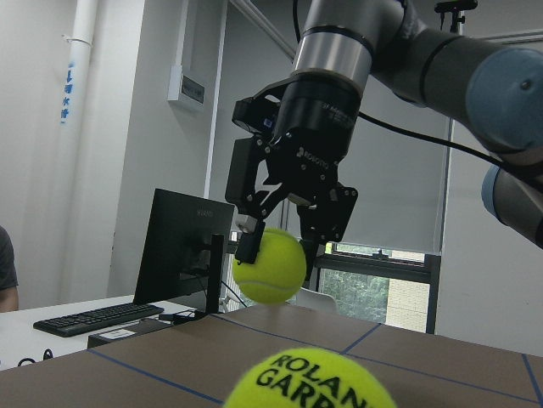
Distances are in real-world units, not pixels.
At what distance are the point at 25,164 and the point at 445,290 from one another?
106.51 inches

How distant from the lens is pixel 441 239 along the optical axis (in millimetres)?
2425

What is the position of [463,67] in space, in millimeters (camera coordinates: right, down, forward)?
(160, -115, 328)

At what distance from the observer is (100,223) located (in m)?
2.423

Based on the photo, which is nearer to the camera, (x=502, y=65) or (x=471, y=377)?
(x=502, y=65)

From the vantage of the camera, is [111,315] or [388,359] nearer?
[388,359]

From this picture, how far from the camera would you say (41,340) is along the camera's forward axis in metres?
1.085

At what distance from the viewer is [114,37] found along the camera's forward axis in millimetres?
2492

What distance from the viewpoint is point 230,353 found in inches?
33.33

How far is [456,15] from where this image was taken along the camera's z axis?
123.6 cm

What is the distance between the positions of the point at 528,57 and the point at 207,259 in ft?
3.917

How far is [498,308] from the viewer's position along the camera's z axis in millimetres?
2224

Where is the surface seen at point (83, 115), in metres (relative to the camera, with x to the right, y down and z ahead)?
(-1.216, -0.585, 2.544)

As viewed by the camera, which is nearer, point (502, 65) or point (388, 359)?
point (502, 65)

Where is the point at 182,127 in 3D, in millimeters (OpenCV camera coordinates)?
(-644, -564, 2858)

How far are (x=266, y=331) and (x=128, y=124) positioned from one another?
1800 mm

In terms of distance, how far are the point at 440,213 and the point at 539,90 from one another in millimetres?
2315

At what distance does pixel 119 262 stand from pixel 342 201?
230.5 cm

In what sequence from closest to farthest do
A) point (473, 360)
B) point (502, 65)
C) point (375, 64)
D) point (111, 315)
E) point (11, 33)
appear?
point (502, 65) → point (375, 64) → point (473, 360) → point (111, 315) → point (11, 33)

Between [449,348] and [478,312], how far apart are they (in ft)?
4.578

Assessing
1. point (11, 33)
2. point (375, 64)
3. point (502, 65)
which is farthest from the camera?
point (11, 33)

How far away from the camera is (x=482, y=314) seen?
2.255 metres

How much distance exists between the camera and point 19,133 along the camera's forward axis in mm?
2444
